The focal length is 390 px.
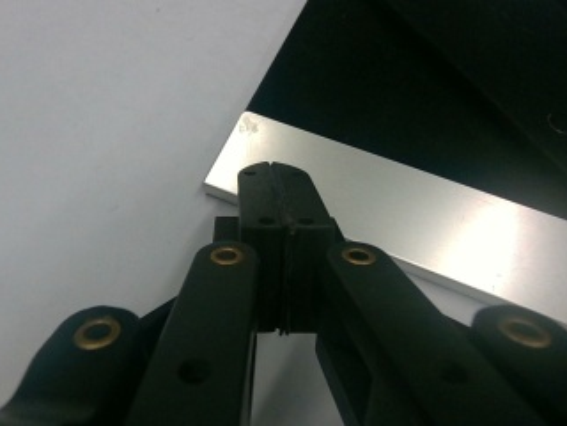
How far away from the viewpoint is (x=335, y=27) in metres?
0.14

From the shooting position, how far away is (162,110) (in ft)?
0.42

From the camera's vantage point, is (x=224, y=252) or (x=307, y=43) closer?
(x=224, y=252)

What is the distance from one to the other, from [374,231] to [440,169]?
0.089ft

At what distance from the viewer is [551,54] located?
0.438 feet

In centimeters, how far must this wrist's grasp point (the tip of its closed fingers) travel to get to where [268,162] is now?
1.0

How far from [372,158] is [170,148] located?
0.06 meters

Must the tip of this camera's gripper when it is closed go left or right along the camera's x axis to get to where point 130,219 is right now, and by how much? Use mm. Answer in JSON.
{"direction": "left", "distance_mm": 39}

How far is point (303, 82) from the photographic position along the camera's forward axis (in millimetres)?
125

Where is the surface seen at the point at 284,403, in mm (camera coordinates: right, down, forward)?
(0, 46, 92)

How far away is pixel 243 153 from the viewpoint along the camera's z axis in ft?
0.37

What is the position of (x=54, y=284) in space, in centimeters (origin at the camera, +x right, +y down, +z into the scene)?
(-6.3, 2.0, 10.0)

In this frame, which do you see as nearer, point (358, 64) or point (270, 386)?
point (270, 386)

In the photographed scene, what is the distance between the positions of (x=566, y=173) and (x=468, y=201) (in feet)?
0.10

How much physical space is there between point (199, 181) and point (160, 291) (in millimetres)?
35

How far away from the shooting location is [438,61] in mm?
130

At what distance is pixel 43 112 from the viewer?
0.12 metres

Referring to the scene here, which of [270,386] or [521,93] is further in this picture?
[521,93]

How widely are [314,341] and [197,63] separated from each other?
10.3 cm

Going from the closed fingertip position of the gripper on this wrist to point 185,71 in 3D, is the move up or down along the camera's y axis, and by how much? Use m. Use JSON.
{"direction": "up", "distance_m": 0.046}

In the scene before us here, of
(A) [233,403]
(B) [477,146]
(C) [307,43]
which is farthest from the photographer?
(C) [307,43]

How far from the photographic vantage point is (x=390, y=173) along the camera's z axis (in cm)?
10.9

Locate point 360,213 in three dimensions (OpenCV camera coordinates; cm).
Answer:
(2.0, 0.0, 10.3)

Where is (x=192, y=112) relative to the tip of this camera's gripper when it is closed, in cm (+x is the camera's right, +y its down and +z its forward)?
(-2.5, -2.9, 2.0)

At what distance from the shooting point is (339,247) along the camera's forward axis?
0.257 feet

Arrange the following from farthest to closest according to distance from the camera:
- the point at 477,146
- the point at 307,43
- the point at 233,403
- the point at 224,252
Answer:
the point at 307,43 > the point at 477,146 > the point at 224,252 > the point at 233,403

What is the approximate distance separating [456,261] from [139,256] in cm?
8.3
